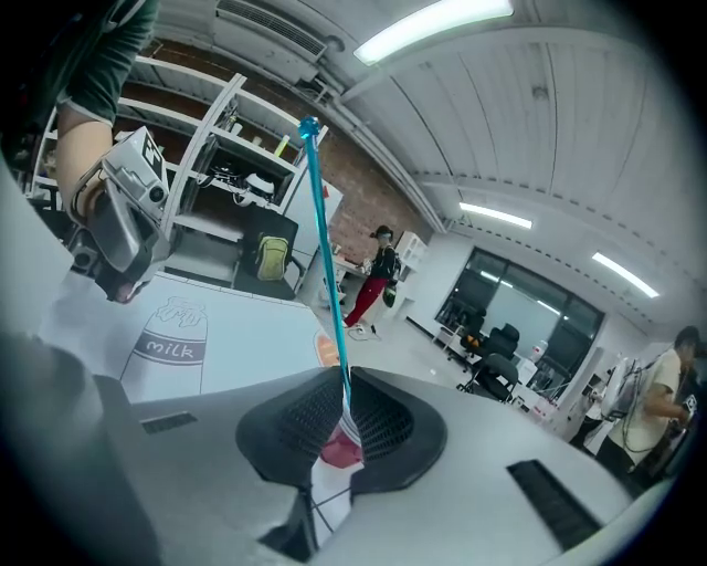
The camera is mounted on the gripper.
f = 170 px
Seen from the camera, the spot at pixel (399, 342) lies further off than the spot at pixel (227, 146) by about 1.50 metres.
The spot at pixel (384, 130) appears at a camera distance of 2.05 metres.
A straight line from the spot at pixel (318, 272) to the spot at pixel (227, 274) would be 1.20 metres long.
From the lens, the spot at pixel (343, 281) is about 2.96 metres away.
